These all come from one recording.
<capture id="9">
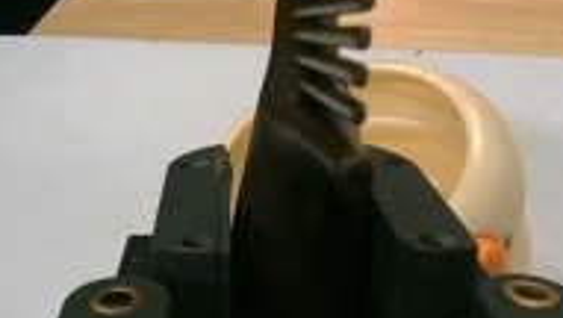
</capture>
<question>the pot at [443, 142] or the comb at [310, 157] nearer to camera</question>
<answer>The comb.</answer>
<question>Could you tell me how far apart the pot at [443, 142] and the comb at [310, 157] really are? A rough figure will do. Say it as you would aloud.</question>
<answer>Fourteen centimetres.</answer>
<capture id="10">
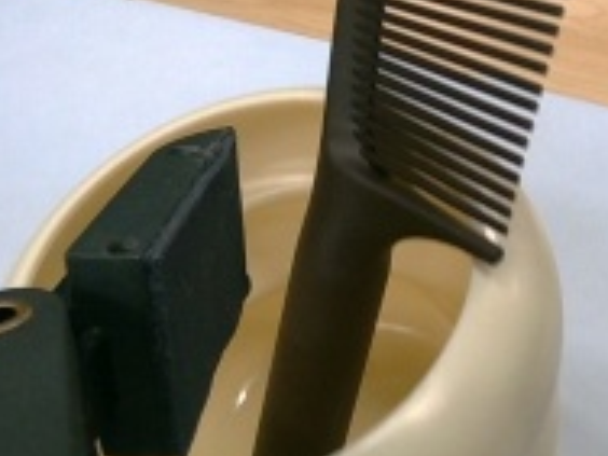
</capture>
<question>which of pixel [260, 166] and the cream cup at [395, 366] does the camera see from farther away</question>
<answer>The cream cup at [395, 366].</answer>
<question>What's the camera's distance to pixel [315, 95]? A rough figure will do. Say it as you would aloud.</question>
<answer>Fifteen centimetres.</answer>
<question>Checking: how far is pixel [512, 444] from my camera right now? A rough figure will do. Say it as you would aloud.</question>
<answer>Ten centimetres.</answer>
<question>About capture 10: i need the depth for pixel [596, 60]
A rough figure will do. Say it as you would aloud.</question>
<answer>Thirty centimetres.</answer>
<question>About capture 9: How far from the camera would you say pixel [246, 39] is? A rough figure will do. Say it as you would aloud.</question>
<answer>Forty-six centimetres.</answer>
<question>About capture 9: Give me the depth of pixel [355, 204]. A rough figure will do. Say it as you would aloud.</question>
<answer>Nine centimetres.</answer>
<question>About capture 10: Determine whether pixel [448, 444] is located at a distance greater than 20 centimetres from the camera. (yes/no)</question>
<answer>No.</answer>
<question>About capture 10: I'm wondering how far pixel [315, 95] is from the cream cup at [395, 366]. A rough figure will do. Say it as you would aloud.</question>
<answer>Nine centimetres.</answer>
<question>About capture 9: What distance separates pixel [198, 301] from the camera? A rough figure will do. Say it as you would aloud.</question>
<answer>Eight centimetres.</answer>
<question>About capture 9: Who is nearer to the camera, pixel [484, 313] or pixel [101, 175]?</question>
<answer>Pixel [484, 313].</answer>
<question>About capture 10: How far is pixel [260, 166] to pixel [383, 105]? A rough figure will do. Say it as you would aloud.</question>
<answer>Six centimetres.</answer>
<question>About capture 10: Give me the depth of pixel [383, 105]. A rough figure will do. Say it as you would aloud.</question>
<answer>Ten centimetres.</answer>
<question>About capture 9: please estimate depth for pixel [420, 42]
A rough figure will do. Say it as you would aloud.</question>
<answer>Forty centimetres.</answer>
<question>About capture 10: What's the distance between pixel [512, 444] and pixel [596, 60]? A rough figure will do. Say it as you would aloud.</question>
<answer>Twenty-five centimetres.</answer>
